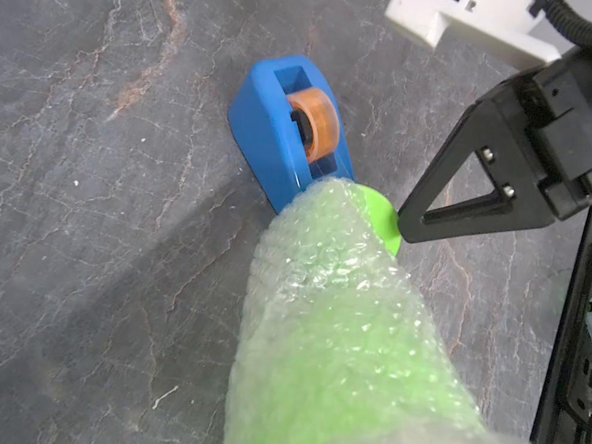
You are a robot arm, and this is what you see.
I'd like to know the distance between point [369, 200] and point [578, 144]. Report lengths in inches. Number only.
4.0
If I'm looking through this camera, how far away is point [120, 149] (inches)? Number only.
10.0
Measure point [405, 70] to point [215, 438], straight line. Report lengths in inches. Number only.
13.2
How much distance separates the camera from point [578, 144] (inches)? Number only.
6.7
Farther one, point [57, 334] or point [405, 70]?
point [405, 70]
is the camera less than 20 in away from point [369, 200]
Return a boolean.
true
Find the distance between point [215, 438] and the camera. Report lengths in inches. Number only.
8.4
